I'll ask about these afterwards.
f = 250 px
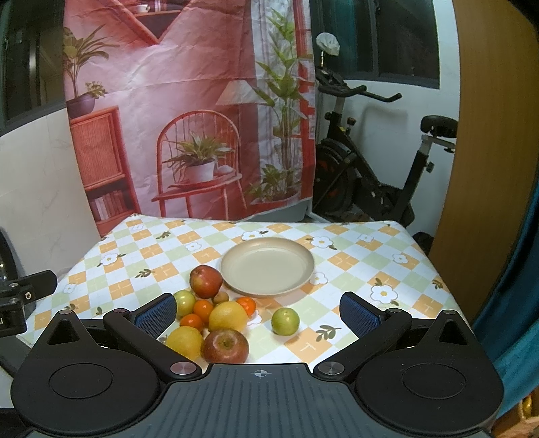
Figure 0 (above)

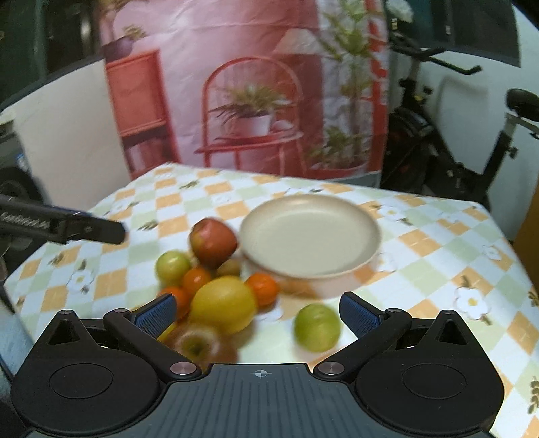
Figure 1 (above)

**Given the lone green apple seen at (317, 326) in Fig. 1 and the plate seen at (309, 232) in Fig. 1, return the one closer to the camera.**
The lone green apple, it seems.

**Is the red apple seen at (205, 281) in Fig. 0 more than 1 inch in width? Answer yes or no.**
yes

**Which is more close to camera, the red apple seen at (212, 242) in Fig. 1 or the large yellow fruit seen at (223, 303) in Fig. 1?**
Going with the large yellow fruit.

